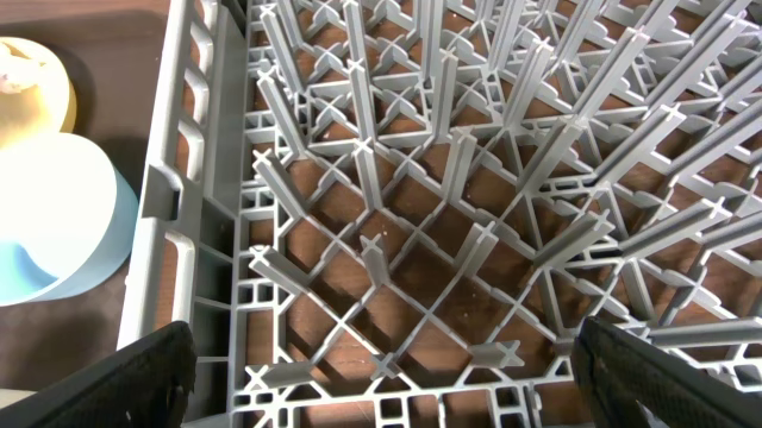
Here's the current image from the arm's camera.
The yellow plate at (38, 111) sits on which side of the fingers, left or right?
Answer: left
What's the along-axis gap between the gripper tips and the yellow plate?
Answer: around 10.3 inches
